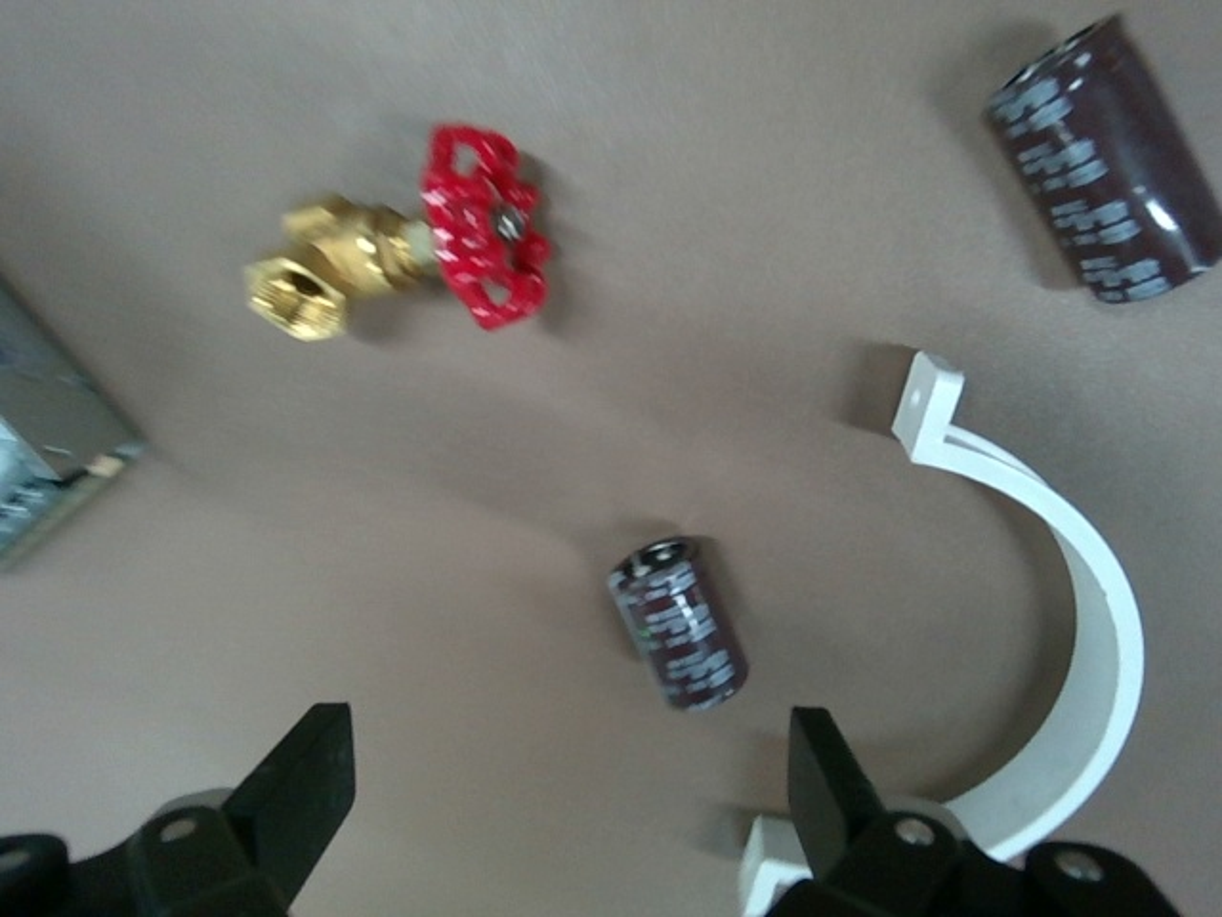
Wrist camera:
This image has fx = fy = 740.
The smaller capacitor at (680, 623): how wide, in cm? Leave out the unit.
3.0
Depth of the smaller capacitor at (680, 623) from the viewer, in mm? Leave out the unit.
222
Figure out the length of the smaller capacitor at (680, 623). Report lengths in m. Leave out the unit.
0.053
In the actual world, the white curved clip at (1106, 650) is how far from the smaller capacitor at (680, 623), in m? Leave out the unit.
0.126
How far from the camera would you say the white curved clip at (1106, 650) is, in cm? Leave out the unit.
21.7
